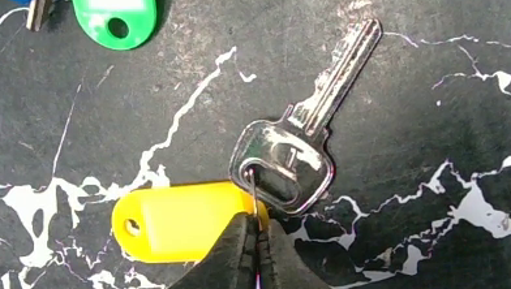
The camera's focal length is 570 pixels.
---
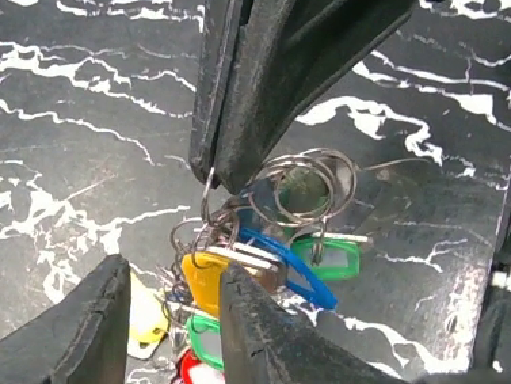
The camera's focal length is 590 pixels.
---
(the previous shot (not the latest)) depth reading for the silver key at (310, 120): 142 mm
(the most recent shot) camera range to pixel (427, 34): 376 mm
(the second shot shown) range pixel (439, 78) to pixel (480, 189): 75 mm
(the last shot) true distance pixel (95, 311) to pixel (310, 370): 42 mm
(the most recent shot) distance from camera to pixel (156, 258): 314 mm
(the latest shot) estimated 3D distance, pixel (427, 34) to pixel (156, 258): 216 mm
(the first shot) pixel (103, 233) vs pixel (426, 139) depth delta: 40 mm
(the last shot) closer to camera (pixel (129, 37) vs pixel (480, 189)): pixel (480, 189)
